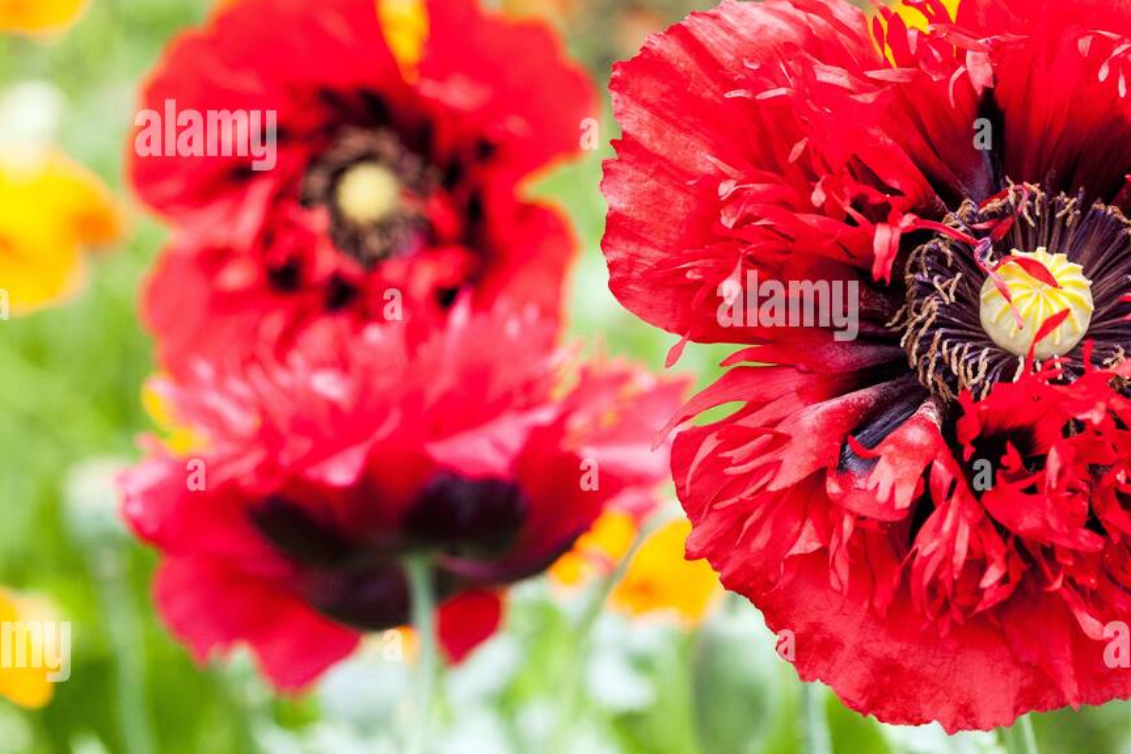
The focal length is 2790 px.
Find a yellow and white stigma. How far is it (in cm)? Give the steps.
Location: (1037, 306)
Edges: (979, 312), (1093, 298)
Apparent span = sqrt((1093 - 979)^2 + (312 - 298)^2) = 115 px
Real span: about 1.3 cm
Depth = focal length * real span / apparent span = 2790 * 1.3 / 115 = 31.5 cm
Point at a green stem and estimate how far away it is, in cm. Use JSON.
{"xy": [572, 698], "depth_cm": 38.6}
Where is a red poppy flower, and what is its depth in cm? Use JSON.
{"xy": [1041, 325], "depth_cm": 31.4}
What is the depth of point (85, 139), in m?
0.761
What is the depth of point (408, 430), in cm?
35.6
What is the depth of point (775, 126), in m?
0.307
